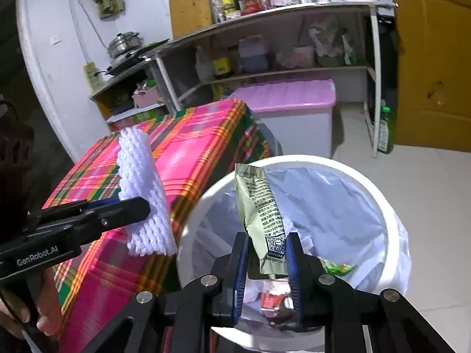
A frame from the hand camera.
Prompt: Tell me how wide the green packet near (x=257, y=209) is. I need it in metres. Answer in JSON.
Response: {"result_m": 0.024}

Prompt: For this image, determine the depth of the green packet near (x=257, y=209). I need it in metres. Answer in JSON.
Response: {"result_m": 0.133}

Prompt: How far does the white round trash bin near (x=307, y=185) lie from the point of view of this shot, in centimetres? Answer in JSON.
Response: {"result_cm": 30.8}

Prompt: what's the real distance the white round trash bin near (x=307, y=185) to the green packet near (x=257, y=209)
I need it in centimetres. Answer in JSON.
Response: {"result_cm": 18.8}

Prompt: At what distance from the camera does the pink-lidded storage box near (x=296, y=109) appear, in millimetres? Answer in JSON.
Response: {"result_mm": 831}

